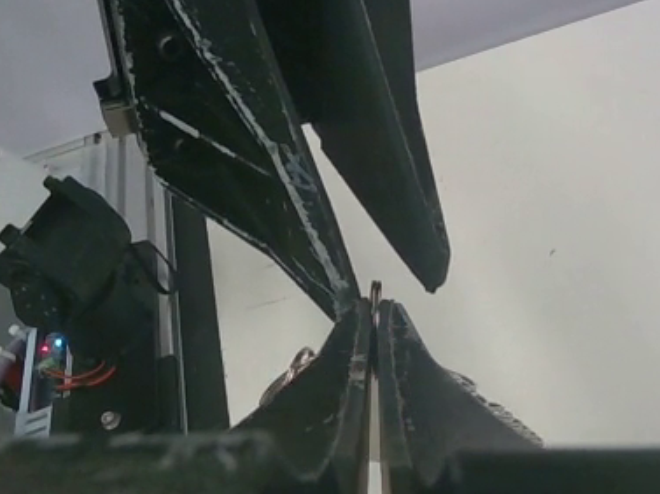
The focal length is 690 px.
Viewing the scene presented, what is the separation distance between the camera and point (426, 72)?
72.5cm

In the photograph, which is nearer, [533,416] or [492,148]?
[533,416]

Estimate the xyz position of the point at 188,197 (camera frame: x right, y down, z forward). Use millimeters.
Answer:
(-38, -14, 189)

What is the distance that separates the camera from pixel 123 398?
0.523 m

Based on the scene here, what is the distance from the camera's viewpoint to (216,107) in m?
0.180

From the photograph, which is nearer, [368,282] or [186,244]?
[368,282]

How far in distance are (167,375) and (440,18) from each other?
50.6 cm

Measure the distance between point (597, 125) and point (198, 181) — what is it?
51.1 centimetres

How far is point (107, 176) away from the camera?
0.735 m

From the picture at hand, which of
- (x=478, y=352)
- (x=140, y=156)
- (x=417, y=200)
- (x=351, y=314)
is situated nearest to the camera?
(x=351, y=314)

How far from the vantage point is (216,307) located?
57.6 centimetres

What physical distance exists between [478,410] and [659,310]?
43.7 cm

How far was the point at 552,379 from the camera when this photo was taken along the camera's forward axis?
17.92 inches

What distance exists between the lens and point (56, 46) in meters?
0.718

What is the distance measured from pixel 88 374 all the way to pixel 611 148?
1.554 feet

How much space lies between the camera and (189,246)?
0.636 metres

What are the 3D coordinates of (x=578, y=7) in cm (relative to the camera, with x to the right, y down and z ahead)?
(30.2, -29.0, 80.2)

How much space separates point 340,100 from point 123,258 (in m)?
0.383

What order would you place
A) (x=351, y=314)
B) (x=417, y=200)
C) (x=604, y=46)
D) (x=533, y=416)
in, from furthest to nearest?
(x=604, y=46), (x=533, y=416), (x=417, y=200), (x=351, y=314)

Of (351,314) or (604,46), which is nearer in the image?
(351,314)

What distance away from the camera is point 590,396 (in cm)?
43.9

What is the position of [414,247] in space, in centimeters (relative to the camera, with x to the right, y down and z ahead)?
(2.1, 0.0, 16.6)

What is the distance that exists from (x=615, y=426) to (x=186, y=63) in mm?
364
